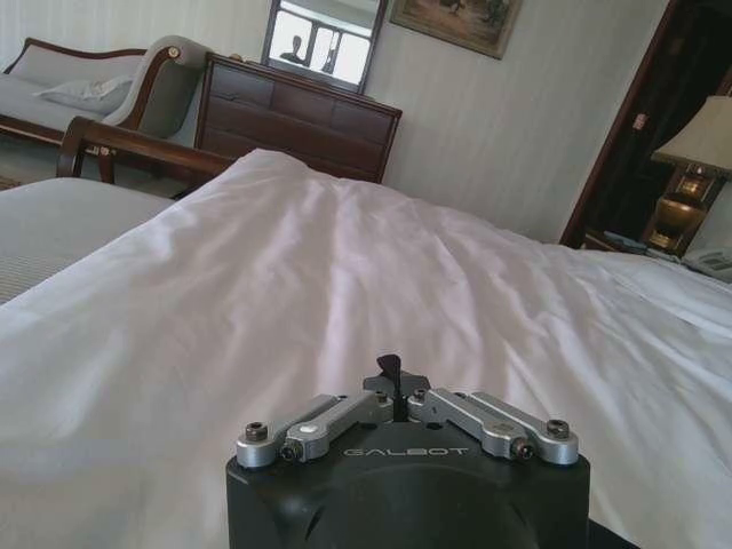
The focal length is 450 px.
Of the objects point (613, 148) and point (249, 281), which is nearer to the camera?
point (249, 281)

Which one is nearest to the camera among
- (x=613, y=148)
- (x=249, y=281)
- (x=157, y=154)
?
(x=249, y=281)

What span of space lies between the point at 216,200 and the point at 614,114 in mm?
3367

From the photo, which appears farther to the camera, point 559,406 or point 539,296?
point 539,296

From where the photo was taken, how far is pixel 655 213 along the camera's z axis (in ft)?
7.428

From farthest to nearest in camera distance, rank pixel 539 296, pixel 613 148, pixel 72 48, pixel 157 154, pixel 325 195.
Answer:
1. pixel 613 148
2. pixel 72 48
3. pixel 157 154
4. pixel 325 195
5. pixel 539 296

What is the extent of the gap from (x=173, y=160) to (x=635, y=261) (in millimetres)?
1387

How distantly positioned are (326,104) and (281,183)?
1.824 meters

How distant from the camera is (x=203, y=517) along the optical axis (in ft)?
0.782

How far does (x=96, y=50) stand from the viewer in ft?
9.321

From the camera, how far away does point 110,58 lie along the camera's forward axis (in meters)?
2.748

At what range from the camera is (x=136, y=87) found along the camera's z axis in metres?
2.296

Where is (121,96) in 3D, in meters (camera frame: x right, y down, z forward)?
(-1.298, -0.973, 2.365)

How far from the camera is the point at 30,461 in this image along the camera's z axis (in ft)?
0.713

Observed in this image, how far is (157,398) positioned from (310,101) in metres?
2.594

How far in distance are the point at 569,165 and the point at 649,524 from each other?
3.408 metres

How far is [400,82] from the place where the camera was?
306.3cm

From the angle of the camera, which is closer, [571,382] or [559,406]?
[559,406]

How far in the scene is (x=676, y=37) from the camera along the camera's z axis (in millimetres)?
2902

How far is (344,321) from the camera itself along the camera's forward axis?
0.484 m

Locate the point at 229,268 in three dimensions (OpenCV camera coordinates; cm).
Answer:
(-15.6, -1.4, 50.8)

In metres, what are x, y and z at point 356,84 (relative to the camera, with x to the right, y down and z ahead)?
(-0.077, -1.316, 3.011)

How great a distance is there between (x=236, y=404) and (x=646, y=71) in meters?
3.621
